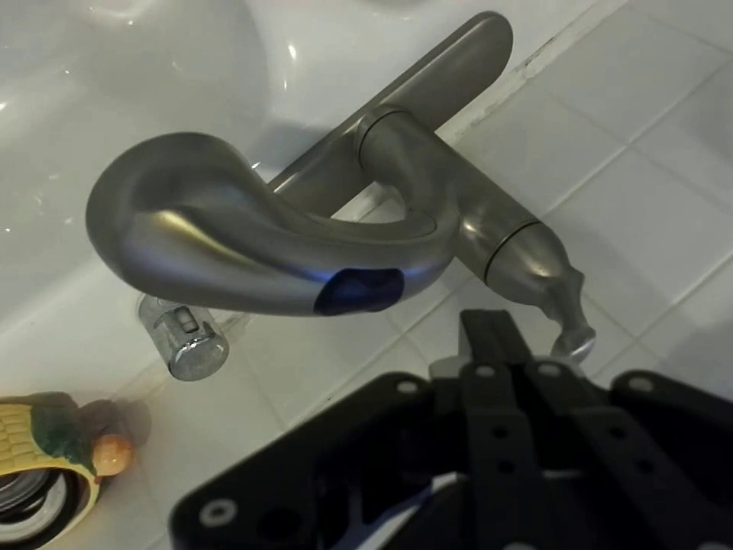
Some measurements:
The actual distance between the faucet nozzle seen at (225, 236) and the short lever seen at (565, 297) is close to 21 cm.
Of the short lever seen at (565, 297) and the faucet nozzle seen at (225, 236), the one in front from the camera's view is the faucet nozzle.
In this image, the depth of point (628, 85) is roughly 44 cm.
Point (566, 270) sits 32 cm from the camera.
